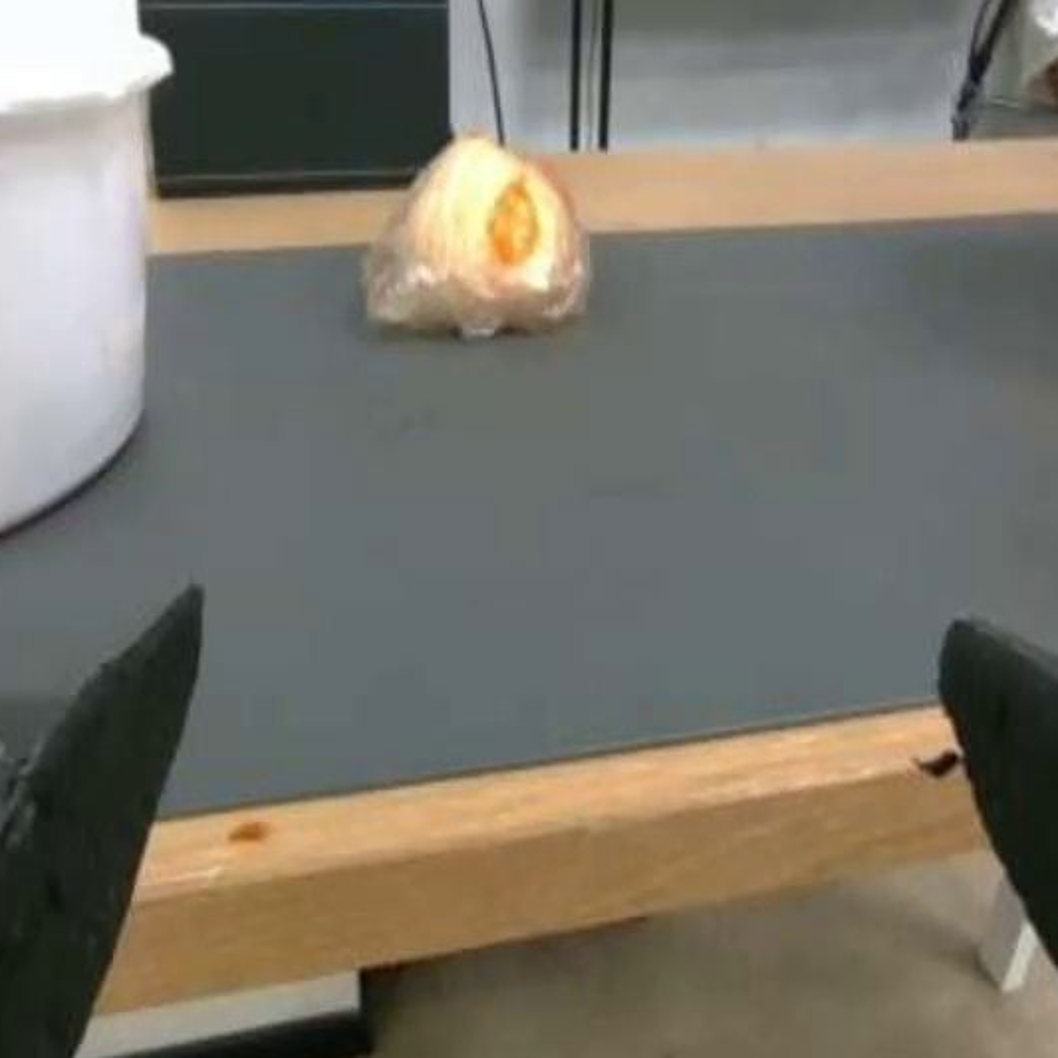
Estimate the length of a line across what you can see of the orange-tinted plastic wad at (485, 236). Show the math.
True span: about 9.2 cm
Edge pixels: (387, 226), (588, 247)
Apparent span = sqrt((588 - 387)^2 + (247 - 226)^2) = 202 px
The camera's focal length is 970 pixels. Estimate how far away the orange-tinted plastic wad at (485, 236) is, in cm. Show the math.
Depth = focal length * true span / apparent span = 970 * 9.2 / 202 = 44.2 cm
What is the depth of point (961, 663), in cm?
12.3
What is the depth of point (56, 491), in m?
0.31
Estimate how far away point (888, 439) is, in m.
0.36
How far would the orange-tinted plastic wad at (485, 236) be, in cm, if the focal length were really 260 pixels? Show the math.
Depth = focal length * true span / apparent span = 260 * 9.2 / 202 = 11.8 cm
